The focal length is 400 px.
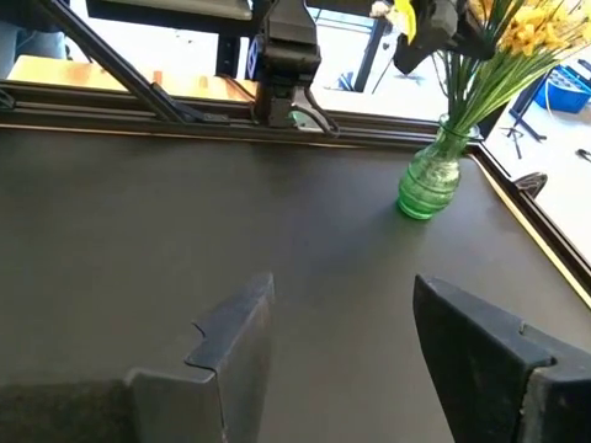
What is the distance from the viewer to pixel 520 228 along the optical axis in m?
0.57

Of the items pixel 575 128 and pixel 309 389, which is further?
pixel 575 128

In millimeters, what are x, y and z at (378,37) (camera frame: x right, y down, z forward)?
(554, -1222, 2621)

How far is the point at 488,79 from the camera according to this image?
15.95 inches

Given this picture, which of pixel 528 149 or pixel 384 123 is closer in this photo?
pixel 384 123

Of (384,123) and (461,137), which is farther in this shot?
(384,123)

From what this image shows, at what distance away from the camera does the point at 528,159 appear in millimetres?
2703

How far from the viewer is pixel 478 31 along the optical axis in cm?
35.8

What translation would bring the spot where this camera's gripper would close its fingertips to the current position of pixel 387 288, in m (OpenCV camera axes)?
(0.085, 0.056, 0.330)

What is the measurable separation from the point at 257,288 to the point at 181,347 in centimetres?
2.9

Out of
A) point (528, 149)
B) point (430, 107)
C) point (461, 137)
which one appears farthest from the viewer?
point (528, 149)

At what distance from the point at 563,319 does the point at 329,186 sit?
0.33 meters

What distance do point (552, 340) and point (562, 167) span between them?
3.25 m

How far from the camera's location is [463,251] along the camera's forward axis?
0.51 meters

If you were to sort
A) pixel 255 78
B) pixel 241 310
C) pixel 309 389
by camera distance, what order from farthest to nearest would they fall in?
pixel 255 78 > pixel 309 389 > pixel 241 310

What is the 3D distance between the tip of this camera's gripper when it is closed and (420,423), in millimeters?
291

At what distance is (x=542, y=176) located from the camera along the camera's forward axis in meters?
0.63

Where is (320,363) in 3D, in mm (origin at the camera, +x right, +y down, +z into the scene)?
(23, 128, 360)

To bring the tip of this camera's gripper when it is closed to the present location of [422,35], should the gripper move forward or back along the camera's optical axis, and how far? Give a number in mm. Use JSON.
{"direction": "forward", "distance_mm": 191}

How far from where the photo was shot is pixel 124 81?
0.51 metres

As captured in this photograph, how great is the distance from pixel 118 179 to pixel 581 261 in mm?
604

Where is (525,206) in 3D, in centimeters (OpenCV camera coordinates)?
(35.4, -2.4, 59.6)

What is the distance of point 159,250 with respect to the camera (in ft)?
1.37

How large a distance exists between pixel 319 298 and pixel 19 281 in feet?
0.90

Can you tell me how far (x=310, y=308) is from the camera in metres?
0.40

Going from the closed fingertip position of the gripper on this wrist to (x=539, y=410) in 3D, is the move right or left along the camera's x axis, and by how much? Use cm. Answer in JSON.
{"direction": "right", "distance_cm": 1.9}

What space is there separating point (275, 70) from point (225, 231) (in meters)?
0.22
